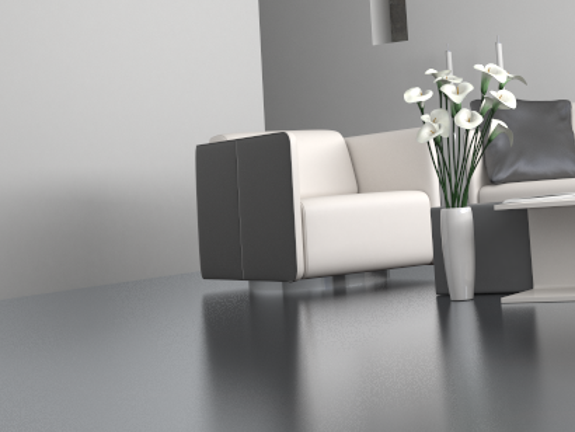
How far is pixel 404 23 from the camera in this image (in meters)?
9.38

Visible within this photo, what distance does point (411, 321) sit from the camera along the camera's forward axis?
12.1 ft

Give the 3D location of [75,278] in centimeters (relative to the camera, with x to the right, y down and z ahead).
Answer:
(-108, 30, 673)

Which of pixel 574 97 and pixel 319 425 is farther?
pixel 574 97

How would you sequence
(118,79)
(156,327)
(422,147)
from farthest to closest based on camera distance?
(118,79)
(422,147)
(156,327)

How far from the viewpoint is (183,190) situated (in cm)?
744

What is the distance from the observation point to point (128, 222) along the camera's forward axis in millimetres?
7064

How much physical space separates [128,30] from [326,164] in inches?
71.4

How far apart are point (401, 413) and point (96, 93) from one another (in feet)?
16.2

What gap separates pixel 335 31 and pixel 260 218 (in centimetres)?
435

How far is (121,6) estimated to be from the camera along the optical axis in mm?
7052

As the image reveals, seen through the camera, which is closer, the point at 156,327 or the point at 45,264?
the point at 156,327

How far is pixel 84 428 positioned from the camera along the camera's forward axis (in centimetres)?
238

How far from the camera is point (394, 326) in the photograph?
11.9ft

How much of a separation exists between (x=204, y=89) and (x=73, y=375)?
4.59 m

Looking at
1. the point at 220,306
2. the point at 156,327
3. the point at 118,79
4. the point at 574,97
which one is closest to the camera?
the point at 156,327

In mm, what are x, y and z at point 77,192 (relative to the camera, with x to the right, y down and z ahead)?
(-1090, -135, 6763)

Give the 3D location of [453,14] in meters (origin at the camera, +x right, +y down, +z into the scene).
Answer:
(1.19, -1.45, 8.82)

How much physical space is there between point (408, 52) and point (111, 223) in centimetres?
303

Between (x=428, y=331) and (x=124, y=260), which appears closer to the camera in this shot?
(x=428, y=331)

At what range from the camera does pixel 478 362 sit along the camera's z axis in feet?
9.01

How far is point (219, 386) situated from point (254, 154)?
8.78ft

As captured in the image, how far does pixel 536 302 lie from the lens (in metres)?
3.96
